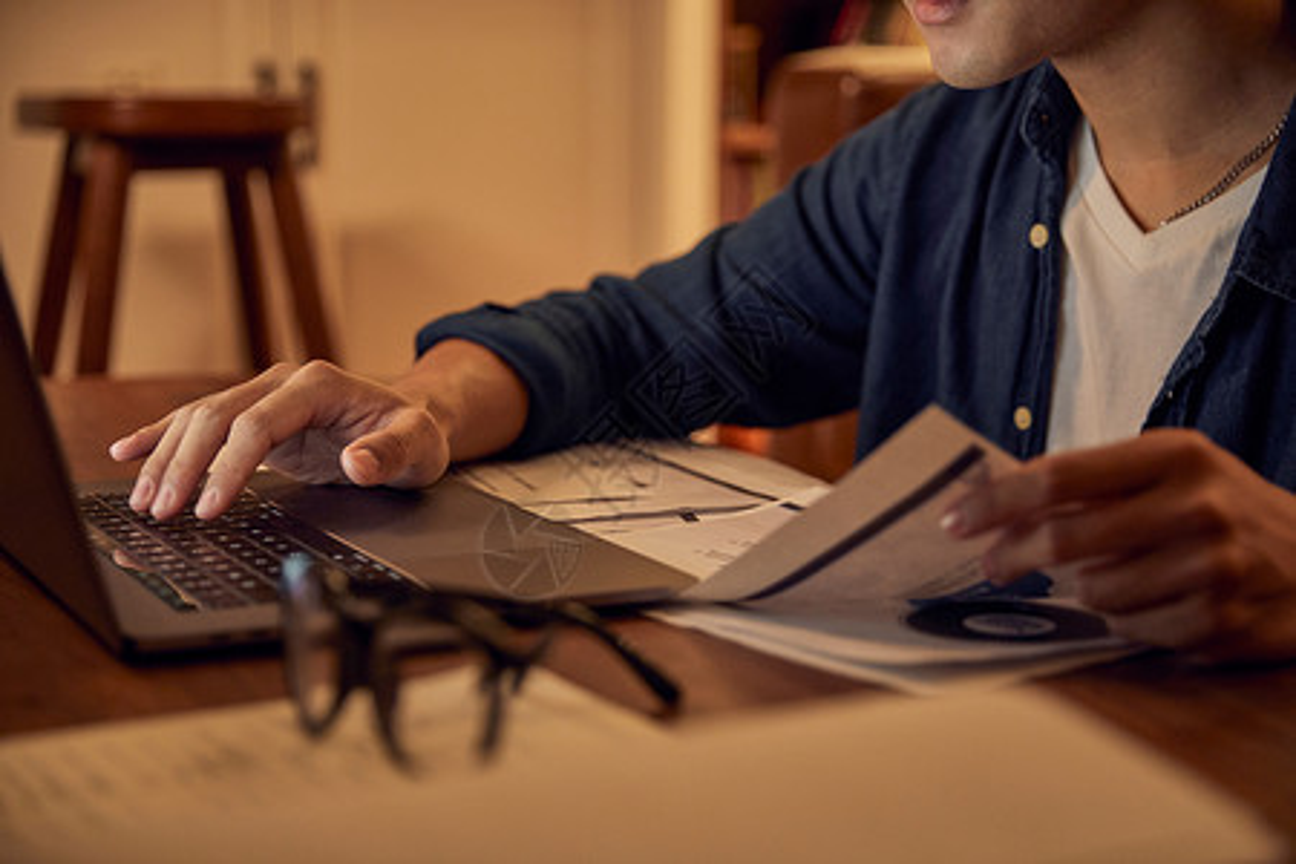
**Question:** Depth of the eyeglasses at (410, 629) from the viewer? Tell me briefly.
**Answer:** From where the picture was taken, the eyeglasses at (410, 629) is about 0.838m away.

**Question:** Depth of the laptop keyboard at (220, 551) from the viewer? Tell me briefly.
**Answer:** From where the picture was taken, the laptop keyboard at (220, 551) is about 1.133m away.

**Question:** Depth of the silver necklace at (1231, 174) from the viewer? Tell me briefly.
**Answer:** From where the picture was taken, the silver necklace at (1231, 174) is about 1.444m away.

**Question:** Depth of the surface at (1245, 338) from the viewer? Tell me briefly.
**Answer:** From where the picture was taken, the surface at (1245, 338) is about 1.360m away.

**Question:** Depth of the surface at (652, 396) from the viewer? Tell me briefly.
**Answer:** From where the picture was taken, the surface at (652, 396) is about 1.589m away.

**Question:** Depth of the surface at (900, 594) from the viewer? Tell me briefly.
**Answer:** From where the picture was taken, the surface at (900, 594) is about 1.058m away.

